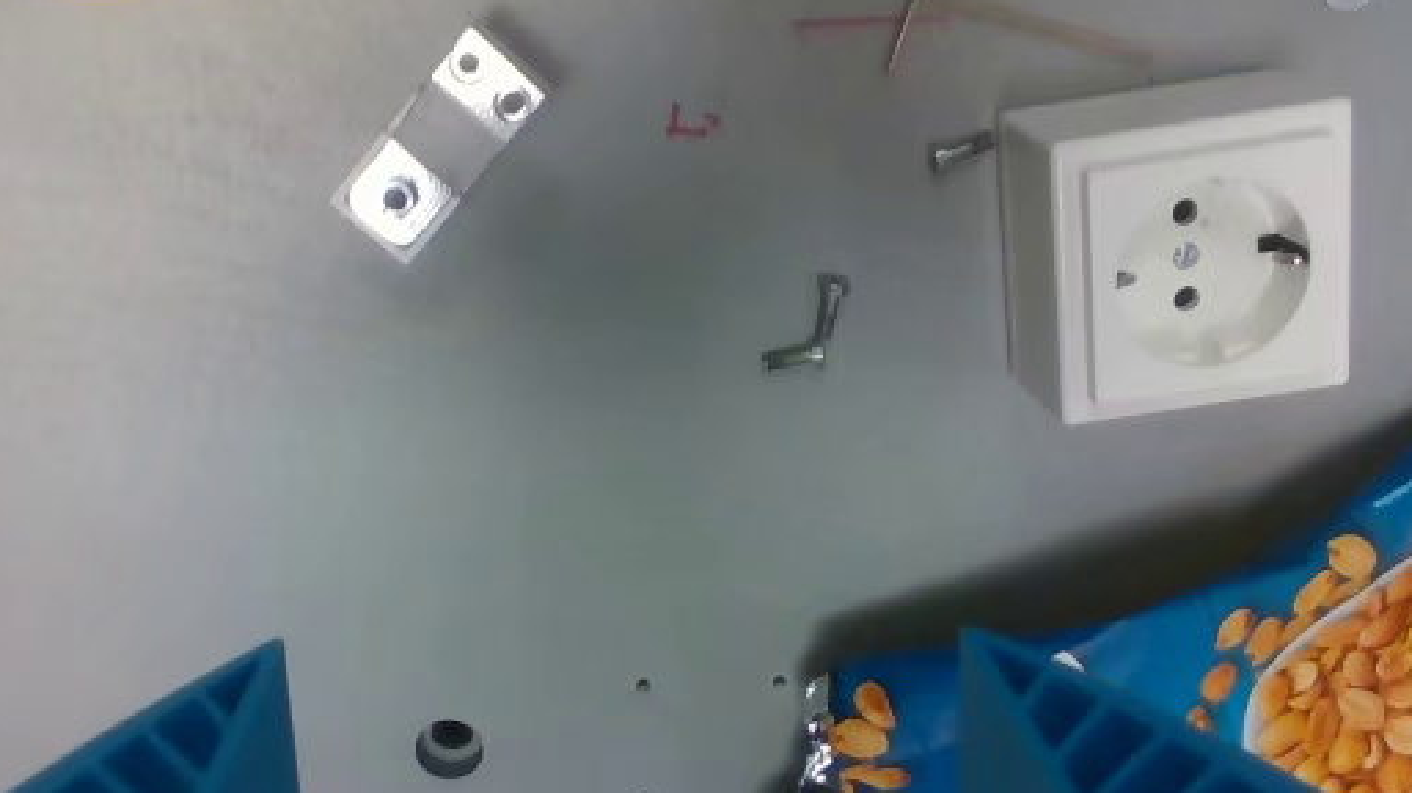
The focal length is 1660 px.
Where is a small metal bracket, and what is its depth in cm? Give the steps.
Position in the image: (439, 144)
Endpoints: (367, 232), (514, 54)
Size in pixels = sqrt((514 - 367)^2 + (232 - 54)^2) = 231 px
Physical size ≈ 5.2 cm
Distance from the camera = focal length * physical size / size in pixels = 1660 * 5.2 / 231 = 37.4 cm
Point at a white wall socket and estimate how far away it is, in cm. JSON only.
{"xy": [1182, 254], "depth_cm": 36.1}
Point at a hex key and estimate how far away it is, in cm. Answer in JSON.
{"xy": [1011, 15], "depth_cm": 37.0}
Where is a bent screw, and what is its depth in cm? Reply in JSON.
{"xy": [829, 312], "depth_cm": 39.2}
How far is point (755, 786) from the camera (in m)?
0.44
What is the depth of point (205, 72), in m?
0.37
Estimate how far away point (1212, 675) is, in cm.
39.1
